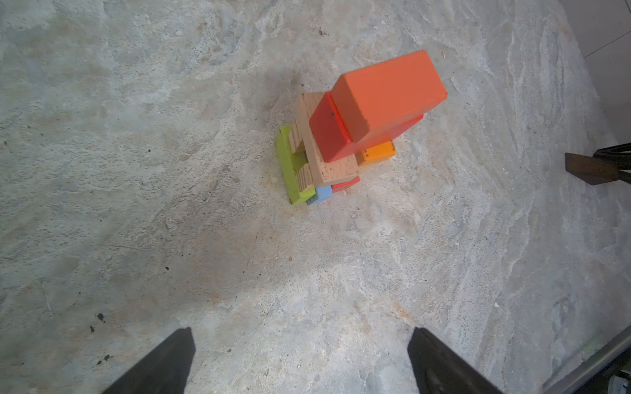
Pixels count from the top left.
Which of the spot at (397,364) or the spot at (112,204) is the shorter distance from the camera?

spot at (112,204)

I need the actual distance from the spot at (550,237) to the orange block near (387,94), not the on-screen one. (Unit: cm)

36.2

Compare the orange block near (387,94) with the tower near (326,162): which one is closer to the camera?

orange block

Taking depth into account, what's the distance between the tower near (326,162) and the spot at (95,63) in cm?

20.9

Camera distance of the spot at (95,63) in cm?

18.7

